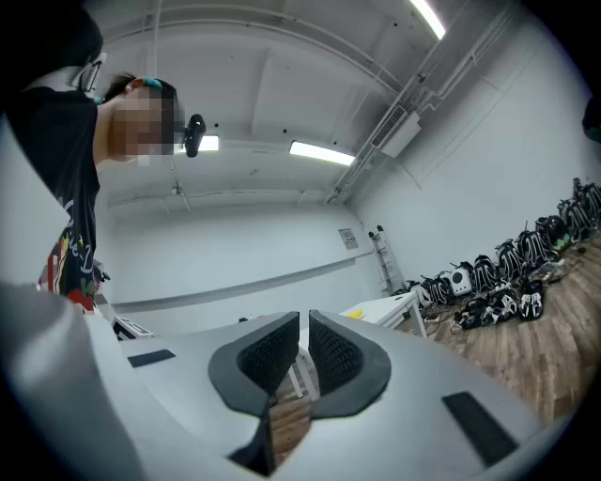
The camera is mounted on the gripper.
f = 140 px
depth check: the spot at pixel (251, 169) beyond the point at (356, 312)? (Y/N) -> Y
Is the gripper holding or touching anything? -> No, the gripper's jaws look empty and don't seem to be touching anything.
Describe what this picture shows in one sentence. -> A fisheye view past a gripper's dark jaws shows a white-walled room with a person in a dark printed T-shirt on the left, a white table, and a row of black and white equipment on a wood-look floor along the right wall.
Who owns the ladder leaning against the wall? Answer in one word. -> Unknown
